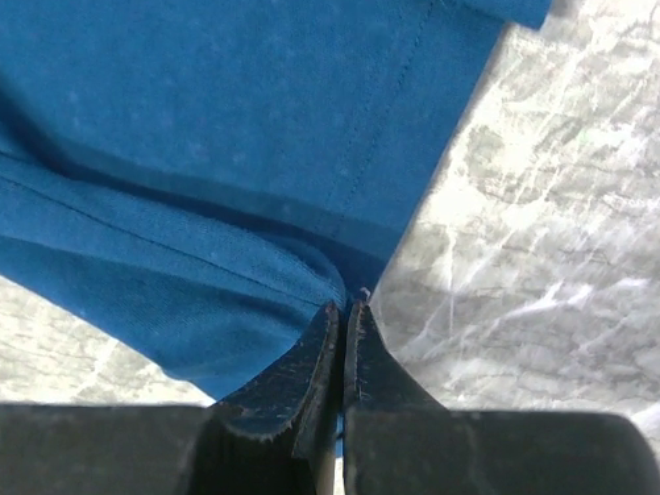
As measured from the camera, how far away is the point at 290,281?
0.168m

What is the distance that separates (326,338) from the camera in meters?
0.112

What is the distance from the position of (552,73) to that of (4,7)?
0.164 m

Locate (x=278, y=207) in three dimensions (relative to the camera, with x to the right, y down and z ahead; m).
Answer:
(-0.016, -0.013, 0.166)

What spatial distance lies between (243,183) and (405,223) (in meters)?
0.053

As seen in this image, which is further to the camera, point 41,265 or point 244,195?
point 41,265

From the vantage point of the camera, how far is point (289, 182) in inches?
6.36

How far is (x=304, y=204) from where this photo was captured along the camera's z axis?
163 mm

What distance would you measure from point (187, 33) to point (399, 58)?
0.206ft

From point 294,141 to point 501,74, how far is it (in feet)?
0.202

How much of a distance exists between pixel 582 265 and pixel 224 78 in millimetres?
120

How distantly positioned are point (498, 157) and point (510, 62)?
0.083 feet

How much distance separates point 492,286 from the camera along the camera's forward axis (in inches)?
6.24

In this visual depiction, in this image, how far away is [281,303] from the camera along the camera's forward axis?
0.174m

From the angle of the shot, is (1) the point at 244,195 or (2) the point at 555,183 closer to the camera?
(2) the point at 555,183

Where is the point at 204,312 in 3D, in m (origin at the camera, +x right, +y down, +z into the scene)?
(-0.043, 0.023, 0.183)

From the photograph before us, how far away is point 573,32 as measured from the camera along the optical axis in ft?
0.416

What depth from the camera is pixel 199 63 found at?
155 mm

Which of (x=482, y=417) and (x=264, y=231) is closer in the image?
(x=482, y=417)

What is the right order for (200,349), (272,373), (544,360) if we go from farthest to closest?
(200,349)
(544,360)
(272,373)

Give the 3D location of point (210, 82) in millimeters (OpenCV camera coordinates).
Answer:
(-36, -49, 156)

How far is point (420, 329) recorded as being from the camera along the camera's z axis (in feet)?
0.560

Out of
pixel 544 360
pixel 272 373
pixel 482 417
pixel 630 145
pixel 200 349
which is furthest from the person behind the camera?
pixel 200 349
